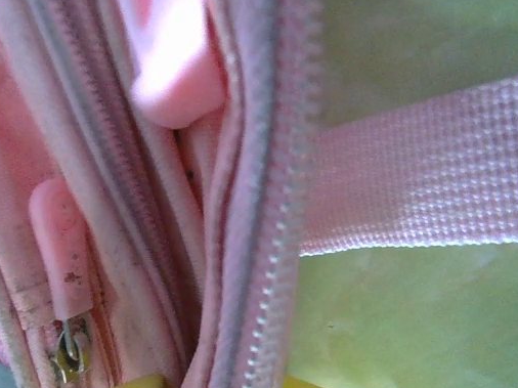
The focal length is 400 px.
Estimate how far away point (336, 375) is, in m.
0.097
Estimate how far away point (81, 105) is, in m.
0.076
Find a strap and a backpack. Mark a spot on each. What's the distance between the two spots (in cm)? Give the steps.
Strap: at (432, 173), depth ≈ 6.9 cm
Backpack: at (110, 174), depth ≈ 7.9 cm
Difference across the image ≈ 5.8 cm
Depth difference = 7.9 - 6.9 = 1.0 cm
Total distance = sqrt(difference across the image^2 + depth difference^2) = sqrt(5.8^2 + 1.0^2) = 5.9 cm
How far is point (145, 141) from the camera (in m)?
0.078
